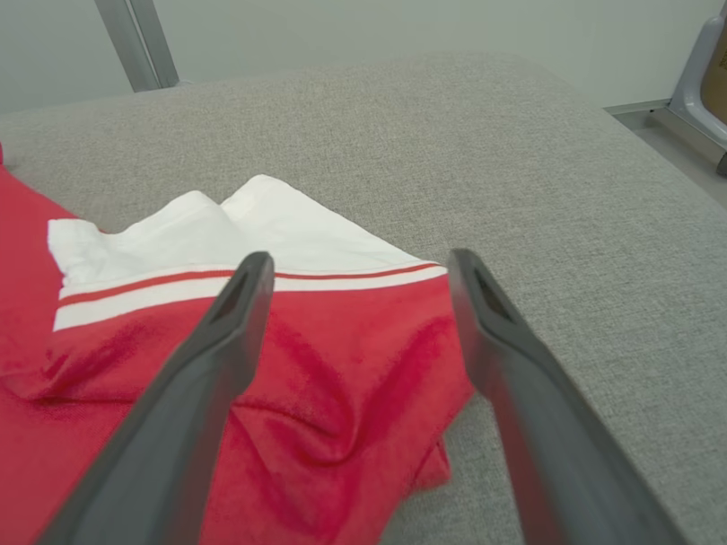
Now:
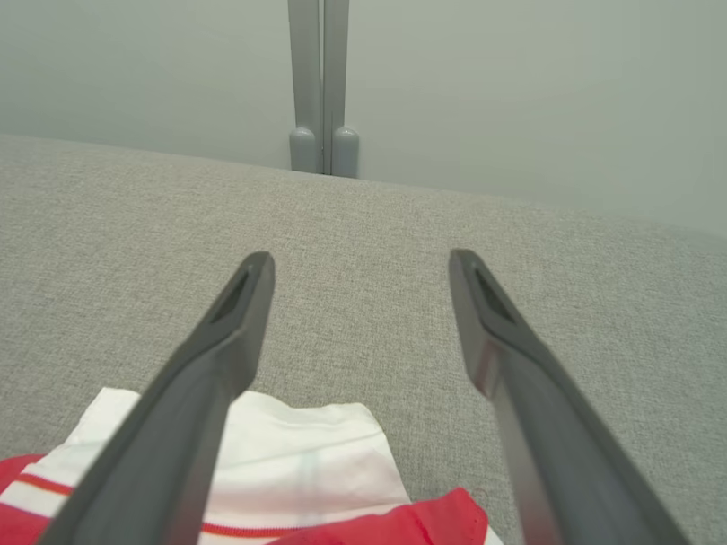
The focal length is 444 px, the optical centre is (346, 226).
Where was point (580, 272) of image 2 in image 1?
[349, 82]
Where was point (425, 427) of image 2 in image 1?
[233, 182]
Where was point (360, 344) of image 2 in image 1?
[178, 157]
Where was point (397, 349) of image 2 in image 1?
[207, 152]
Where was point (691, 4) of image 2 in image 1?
out of view
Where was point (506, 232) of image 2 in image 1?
[292, 77]
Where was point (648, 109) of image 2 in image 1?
out of view
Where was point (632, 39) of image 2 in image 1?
out of view
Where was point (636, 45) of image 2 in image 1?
out of view
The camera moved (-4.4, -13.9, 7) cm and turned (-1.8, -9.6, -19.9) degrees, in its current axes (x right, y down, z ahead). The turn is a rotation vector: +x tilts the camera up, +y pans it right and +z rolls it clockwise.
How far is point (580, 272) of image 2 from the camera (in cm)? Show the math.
Match in image 1: (349, 82)
Lens distortion: small
Corrected for the turn = (349, 82) rotated by (1.8, 9.6, 19.9) degrees = (477, 86)
Parallax in y = 86 - 272 = -186 px
Pixels from centre = 86 - 226 = -140 px
Depth = (focal length * move down - pixels from centre * move ahead) / parallax = (444 * (-13.9) - (-140) * 7) / (-186) = (-6171.6 - (-980)) / (-186) = -5191.6 / (-186) = 27.9 cm
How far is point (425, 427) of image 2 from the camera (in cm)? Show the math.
Match in image 1: (233, 182)
Lens distortion: small
Corrected for the turn = (233, 182) rotated by (1.8, 9.6, 19.9) degrees = (331, 147)
Parallax in y = 147 - 427 = -280 px
Pixels from centre = 147 - 226 = -79 px
Depth = (focal length * move down - pixels from centre * move ahead) / parallax = (444 * (-13.9) - (-79) * 7) / (-280) = (-6171.6 - (-553)) / (-280) = -5618.6 / (-280) = 20.1 cm
